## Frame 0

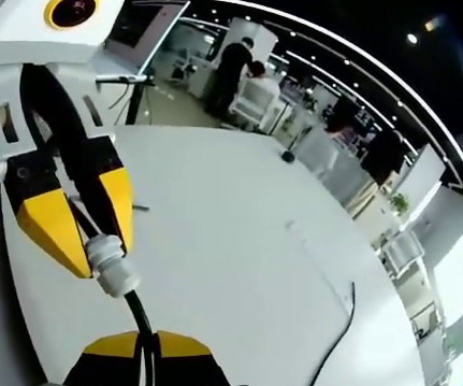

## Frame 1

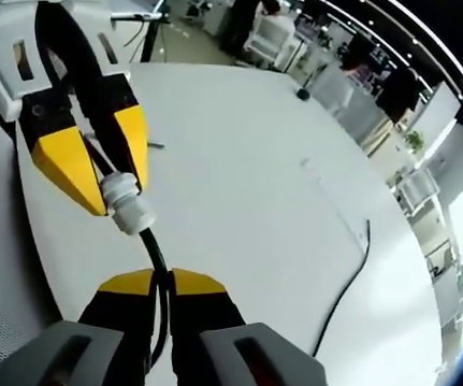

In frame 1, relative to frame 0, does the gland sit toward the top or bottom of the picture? top
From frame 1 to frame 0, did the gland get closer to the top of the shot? no
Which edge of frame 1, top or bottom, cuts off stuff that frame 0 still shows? top
